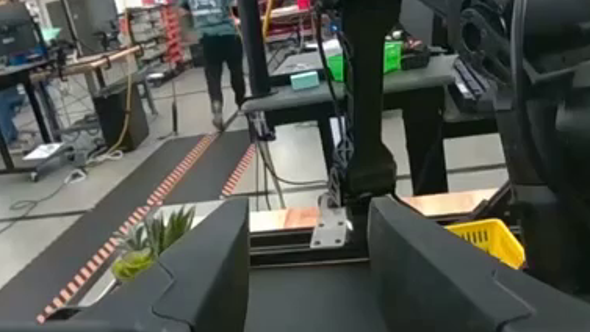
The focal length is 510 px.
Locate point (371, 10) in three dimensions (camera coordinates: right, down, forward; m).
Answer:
(0.080, -0.165, 0.530)

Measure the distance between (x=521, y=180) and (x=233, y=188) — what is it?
282.6 centimetres

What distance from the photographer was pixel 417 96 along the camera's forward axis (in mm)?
1062

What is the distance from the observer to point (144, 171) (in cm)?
371.7

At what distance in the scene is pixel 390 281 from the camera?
9.4cm

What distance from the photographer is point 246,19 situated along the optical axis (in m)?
1.09

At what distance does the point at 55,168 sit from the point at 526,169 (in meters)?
4.40

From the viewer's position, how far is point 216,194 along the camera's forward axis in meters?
3.06

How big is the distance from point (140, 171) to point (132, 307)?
151.67 inches

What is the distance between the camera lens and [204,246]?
8.0 cm

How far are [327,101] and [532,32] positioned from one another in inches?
30.42

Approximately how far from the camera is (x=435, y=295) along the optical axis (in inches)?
3.02

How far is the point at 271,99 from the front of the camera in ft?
3.67

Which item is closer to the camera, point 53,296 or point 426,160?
point 426,160

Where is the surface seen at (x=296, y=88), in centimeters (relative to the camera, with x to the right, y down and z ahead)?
(0.2, -17.6, 114.1)

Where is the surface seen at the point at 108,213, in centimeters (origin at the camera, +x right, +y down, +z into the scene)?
(-115.2, 29.3, 308.9)

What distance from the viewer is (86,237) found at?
2837 millimetres

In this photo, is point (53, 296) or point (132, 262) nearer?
point (132, 262)

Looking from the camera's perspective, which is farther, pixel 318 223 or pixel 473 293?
pixel 318 223

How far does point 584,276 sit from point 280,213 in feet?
1.99

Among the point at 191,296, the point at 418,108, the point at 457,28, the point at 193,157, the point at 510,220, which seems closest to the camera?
the point at 191,296

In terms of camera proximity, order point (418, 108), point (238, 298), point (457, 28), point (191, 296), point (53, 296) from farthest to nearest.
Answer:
point (53, 296), point (418, 108), point (457, 28), point (238, 298), point (191, 296)

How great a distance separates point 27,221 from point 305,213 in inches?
116.16
